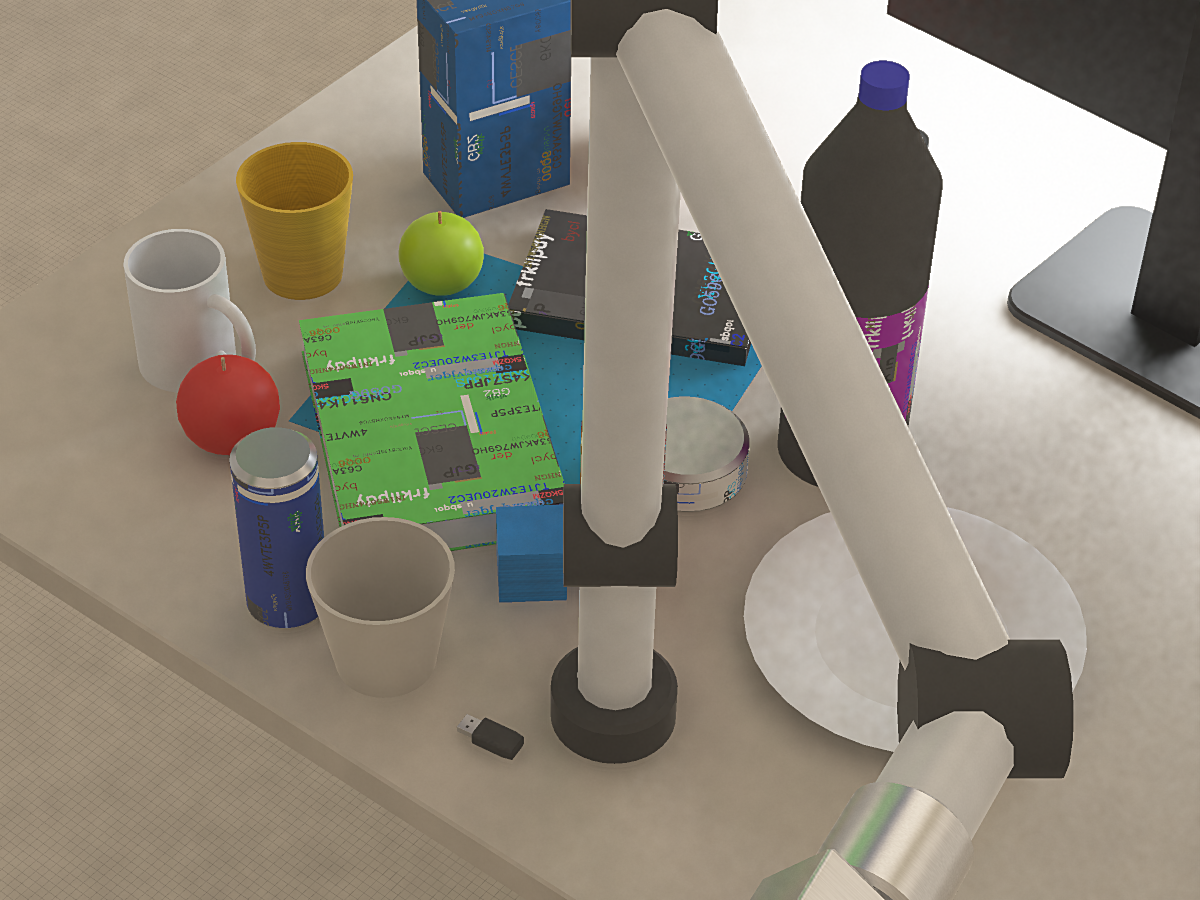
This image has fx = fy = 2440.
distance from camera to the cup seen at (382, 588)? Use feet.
It's 5.1 ft away.

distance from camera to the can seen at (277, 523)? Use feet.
It's 4.9 ft away.

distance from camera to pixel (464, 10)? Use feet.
It's 5.8 ft away.

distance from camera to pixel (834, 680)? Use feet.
It's 5.0 ft away.

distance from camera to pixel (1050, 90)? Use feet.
It's 5.8 ft away.

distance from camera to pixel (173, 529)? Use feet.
It's 5.3 ft away.

